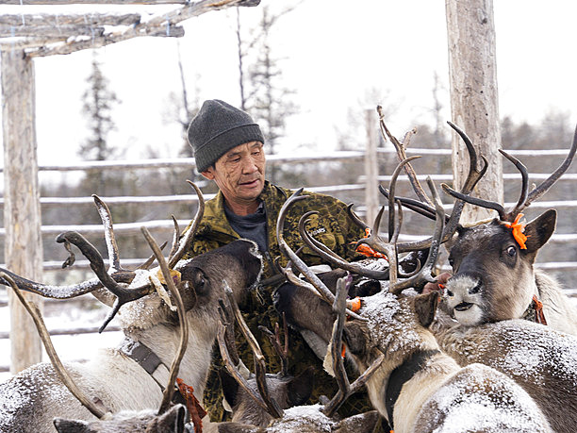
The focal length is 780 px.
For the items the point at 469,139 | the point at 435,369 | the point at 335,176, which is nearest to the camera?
the point at 435,369

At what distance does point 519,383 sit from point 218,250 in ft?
4.98

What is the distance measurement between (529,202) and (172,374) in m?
2.12

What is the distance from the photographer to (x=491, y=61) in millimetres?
4105

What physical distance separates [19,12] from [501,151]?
3559 mm

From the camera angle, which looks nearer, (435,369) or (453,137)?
(435,369)

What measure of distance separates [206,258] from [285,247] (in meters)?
0.60

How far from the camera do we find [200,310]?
11.7 feet

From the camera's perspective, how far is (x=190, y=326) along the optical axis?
355cm

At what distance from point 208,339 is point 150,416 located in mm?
1066

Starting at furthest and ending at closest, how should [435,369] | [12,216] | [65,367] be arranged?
[12,216]
[65,367]
[435,369]

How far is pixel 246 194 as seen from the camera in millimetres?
3984

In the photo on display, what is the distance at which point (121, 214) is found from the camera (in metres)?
12.0

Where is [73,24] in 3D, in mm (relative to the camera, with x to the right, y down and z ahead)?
(-1620, -1439, 5951)

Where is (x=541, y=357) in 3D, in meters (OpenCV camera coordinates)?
(0.99, 0.55, 3.05)

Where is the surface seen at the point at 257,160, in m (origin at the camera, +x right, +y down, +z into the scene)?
(-0.16, -0.28, 4.03)

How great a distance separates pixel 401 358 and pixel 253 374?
922 millimetres

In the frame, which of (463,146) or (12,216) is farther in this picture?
(12,216)

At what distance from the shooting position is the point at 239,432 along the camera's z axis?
2.68 meters

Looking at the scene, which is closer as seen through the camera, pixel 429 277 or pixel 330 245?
pixel 429 277

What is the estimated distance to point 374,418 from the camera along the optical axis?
2.64 meters

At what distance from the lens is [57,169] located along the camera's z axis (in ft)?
28.4

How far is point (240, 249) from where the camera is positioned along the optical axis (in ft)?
12.2
